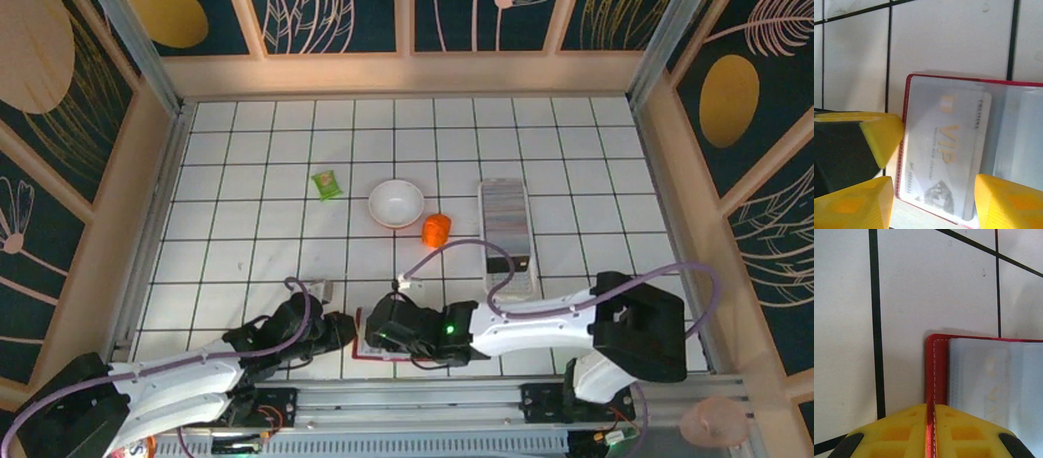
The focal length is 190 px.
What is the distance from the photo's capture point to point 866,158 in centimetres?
11.9

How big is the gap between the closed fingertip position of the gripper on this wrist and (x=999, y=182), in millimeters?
32

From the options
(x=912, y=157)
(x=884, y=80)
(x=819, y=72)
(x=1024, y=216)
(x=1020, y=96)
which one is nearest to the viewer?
(x=1024, y=216)

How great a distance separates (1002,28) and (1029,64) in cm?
2.8

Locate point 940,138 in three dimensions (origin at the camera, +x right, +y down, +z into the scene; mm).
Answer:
(8, 17, 130)

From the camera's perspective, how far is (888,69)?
0.165m

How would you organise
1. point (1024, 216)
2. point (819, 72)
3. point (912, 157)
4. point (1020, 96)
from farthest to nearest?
point (819, 72) → point (912, 157) → point (1020, 96) → point (1024, 216)

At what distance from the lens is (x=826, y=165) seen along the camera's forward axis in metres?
0.110

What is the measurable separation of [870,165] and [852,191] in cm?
4.7

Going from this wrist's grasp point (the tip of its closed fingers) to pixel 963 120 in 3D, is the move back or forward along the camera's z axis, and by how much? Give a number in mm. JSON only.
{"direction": "forward", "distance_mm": 29}

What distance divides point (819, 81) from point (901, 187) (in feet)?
0.523

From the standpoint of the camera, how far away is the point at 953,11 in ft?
0.434

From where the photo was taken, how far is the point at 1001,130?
0.113 m

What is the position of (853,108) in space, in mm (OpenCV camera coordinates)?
(-77, -7, 192)

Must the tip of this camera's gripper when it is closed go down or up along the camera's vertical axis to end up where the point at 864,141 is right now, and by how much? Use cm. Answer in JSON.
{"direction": "up", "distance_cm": 1.9}

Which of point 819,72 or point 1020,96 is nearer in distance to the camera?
point 1020,96

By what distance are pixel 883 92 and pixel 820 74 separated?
0.101m

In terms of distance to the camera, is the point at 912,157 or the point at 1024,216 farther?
the point at 912,157

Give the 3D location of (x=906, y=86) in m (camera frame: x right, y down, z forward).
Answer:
(-0.018, -0.022, 0.153)

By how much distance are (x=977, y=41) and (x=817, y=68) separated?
0.190 metres

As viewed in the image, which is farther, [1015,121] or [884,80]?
[884,80]

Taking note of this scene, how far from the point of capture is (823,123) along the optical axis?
0.357ft

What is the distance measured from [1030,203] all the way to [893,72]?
13.4 centimetres

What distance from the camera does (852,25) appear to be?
0.186 meters

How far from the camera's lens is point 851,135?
4.47 inches

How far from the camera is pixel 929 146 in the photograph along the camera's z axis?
0.136 metres

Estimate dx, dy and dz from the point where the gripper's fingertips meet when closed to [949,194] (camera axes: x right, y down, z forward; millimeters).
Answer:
(12, 20, 37)
